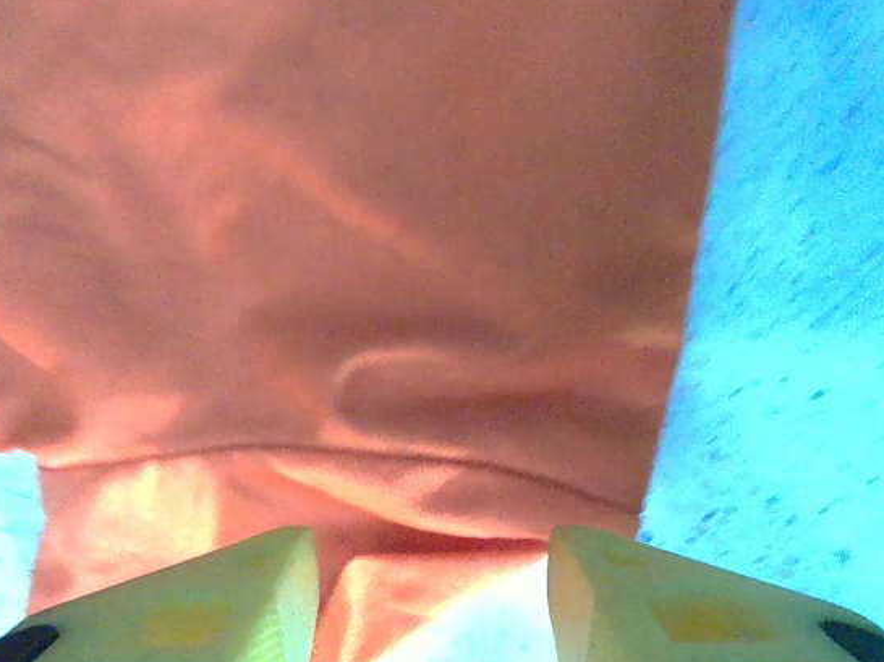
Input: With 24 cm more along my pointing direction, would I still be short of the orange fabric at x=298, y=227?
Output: No
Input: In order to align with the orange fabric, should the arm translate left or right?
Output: Left, that's it.
